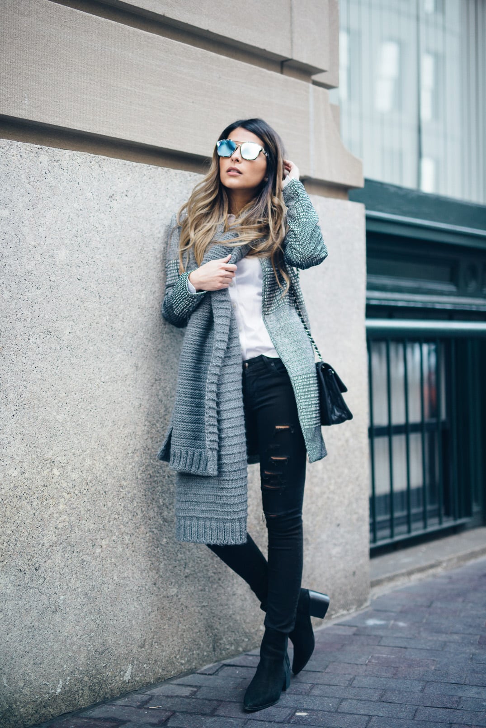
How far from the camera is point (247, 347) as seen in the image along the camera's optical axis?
2.57 meters

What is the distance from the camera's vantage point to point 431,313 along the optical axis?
4.67 metres

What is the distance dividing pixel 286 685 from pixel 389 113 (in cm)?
369

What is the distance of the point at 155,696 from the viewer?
2.61 metres

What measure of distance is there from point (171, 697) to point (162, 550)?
54 cm

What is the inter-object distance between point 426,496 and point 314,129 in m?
2.42

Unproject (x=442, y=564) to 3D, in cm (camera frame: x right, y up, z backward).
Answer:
(122, -123, -422)

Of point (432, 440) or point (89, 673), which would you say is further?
point (432, 440)

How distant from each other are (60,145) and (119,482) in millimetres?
1283

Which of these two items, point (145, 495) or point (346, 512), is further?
point (346, 512)

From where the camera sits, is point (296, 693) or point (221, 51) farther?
point (221, 51)

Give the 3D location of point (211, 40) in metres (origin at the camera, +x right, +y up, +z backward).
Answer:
(-0.14, 1.42, -3.02)

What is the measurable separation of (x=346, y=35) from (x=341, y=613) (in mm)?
3516

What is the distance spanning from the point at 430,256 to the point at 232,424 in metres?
2.71

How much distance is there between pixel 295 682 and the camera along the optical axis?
8.91ft

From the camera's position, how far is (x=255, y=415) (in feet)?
8.48

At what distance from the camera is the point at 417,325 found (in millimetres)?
4066

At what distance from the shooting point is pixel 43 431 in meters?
2.44

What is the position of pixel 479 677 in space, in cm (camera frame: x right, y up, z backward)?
(92, -122, -267)

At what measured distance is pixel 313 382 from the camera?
8.23ft

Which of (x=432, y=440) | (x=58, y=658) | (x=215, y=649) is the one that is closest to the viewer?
(x=58, y=658)

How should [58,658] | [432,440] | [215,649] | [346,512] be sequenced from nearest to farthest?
[58,658]
[215,649]
[346,512]
[432,440]

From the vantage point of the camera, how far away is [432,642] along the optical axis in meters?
3.07
